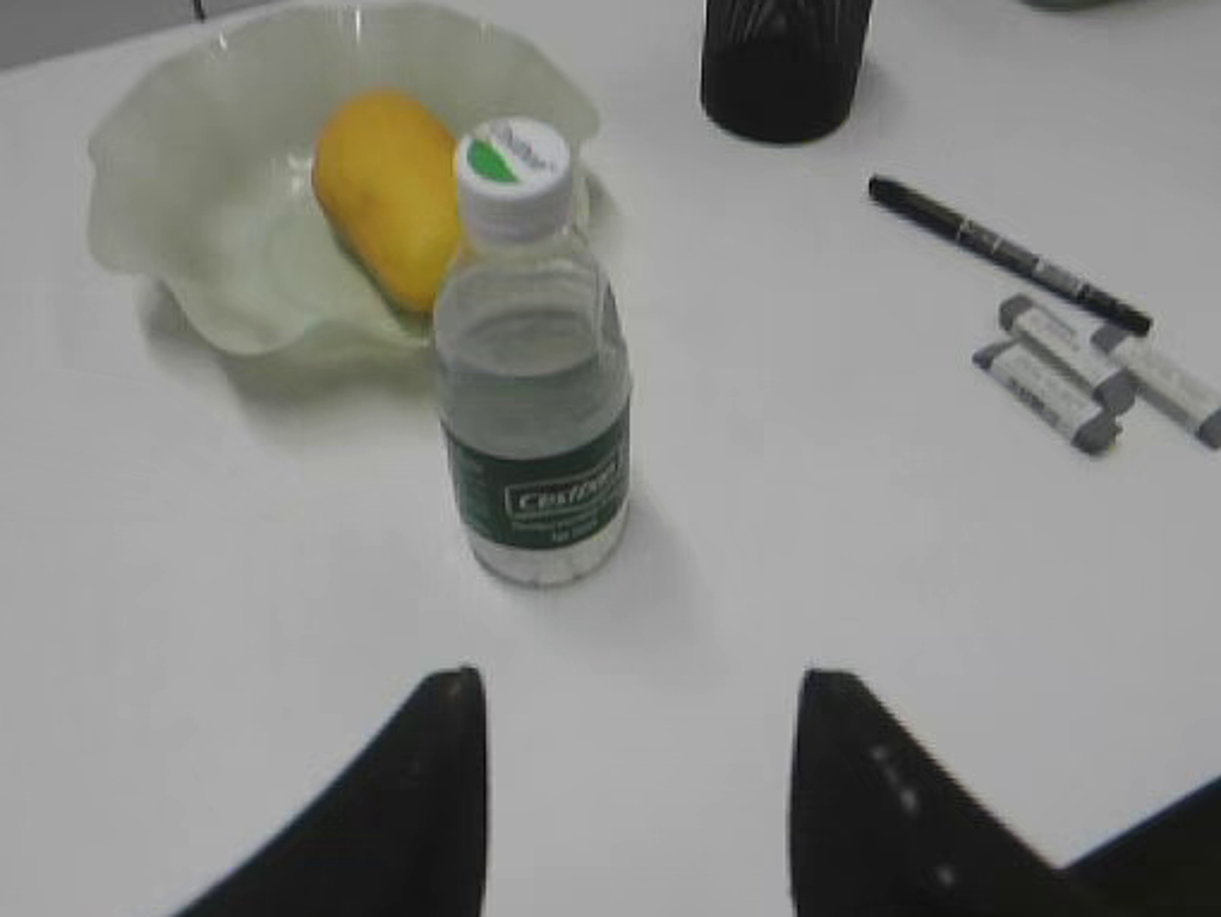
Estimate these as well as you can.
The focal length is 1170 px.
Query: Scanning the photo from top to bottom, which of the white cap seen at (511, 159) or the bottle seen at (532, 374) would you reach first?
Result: the white cap
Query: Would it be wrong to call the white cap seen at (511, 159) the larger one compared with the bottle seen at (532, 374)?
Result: yes
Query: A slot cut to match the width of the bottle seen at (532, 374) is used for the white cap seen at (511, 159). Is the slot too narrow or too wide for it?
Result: too wide
